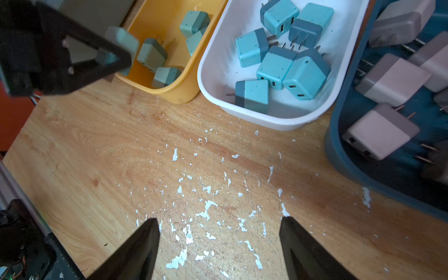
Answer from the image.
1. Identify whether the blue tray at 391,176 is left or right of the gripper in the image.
right
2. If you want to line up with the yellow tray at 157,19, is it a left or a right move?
left
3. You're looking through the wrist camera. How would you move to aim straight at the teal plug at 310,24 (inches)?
5 to the right, 5 up
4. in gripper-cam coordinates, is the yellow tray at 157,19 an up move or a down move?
up
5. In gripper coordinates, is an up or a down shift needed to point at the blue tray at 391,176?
down
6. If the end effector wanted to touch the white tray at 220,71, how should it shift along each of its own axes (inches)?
0 to the left, 2 up, 8 forward
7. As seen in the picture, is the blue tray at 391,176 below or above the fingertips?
above
